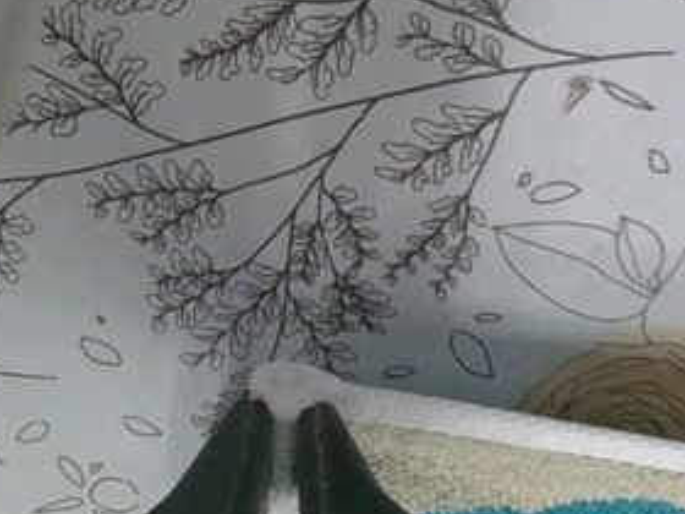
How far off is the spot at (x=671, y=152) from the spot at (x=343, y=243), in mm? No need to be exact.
Approximately 46 mm
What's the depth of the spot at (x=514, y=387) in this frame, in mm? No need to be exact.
Approximately 163 mm
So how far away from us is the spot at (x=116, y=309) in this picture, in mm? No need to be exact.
Approximately 158 mm
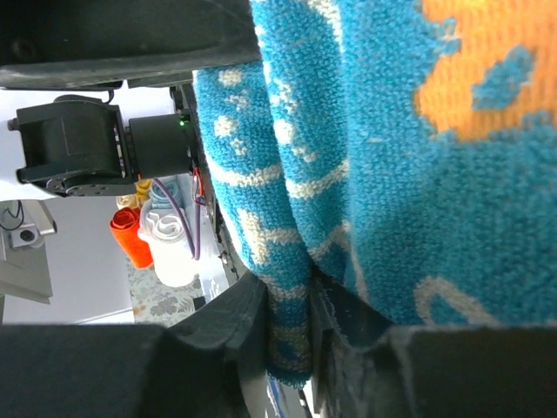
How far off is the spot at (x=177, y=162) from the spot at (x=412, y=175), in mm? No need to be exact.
Approximately 334 mm
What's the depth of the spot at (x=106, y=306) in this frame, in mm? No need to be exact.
Approximately 2087 mm
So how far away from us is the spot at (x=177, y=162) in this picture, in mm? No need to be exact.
Approximately 388 mm
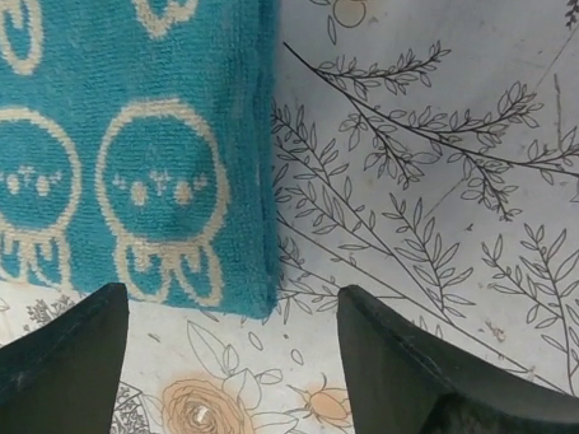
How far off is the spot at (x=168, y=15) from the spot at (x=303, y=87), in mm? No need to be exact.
Approximately 42 mm
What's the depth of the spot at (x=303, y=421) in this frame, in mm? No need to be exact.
Approximately 198 mm
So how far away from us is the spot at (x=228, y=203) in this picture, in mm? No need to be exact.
Approximately 157 mm
